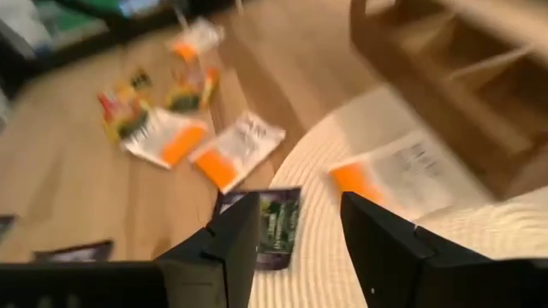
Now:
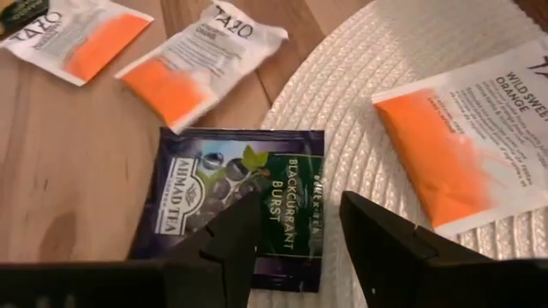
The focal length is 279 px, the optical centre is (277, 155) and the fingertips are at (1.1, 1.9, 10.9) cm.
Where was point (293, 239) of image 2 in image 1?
[279, 244]
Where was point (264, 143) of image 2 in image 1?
[268, 195]
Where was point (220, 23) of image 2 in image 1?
[247, 128]
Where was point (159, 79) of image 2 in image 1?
[214, 162]
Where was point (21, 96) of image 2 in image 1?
[134, 176]
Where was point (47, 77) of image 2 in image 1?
[149, 164]
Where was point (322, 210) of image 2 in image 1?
[296, 229]
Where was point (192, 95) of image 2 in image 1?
[233, 171]
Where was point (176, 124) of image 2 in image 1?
[224, 189]
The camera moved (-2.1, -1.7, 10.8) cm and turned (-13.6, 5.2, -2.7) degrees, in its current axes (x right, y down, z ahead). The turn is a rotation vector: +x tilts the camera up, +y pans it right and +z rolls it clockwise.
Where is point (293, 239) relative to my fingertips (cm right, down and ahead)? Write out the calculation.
Same point in image 1: (279, 244)
Lens distortion: small
With the camera's turn undone = (279, 244) rotated by (13.6, -5.2, 2.7) degrees = (251, 175)
Shift in y = 175 − 239 = -64 px
Pixels from centre = 175 − 155 = 20 px
Depth = (focal length × move down − pixels from centre × move ahead) ÷ shift = (279 × (-1.7) − 20 × 10.8) ÷ (-64) = (-474.3 − 216) ÷ (-64) = -690.3 ÷ (-64) = 10.8 cm
Right of the camera = (x − centre x) × depth ÷ focal length = (293 − 277) × 10.8 ÷ 279 = 0.6 cm
Down from the camera = (y − centre y) × depth ÷ focal length = (239 − 155) × 10.8 ÷ 279 = 3.3 cm
From the fingertips = (right, down, depth) − fingertips = (0.6, 3.3, 10.8) − (1.1, 1.9, 10.9) = (-0.5, 1.4, -0.1) cm
If I closed now, would that point be between the fingertips? maybe
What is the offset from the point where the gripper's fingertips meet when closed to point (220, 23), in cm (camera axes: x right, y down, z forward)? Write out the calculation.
Same point in image 1: (247, 128)
Lens distortion: small, but there's too little parallax to triangulate reliably
Estimated depth ≈ 16.4 cm
Right of the camera = (x − centre x) × depth ÷ focal length = (220 − 277) × 16.4 ÷ 279 = -3.4 cm
Down from the camera = (y − centre y) × depth ÷ focal length = (23 − 155) × 16.4 ÷ 279 = -7.8 cm
From the fingertips = (right, down, depth) − fingertips = (-3.4, -7.8, 16.4) − (1.1, 1.9, 10.9) = (-4.5, -9.7, 5.5) cm
If I closed now, would that point be between the fingertips? no
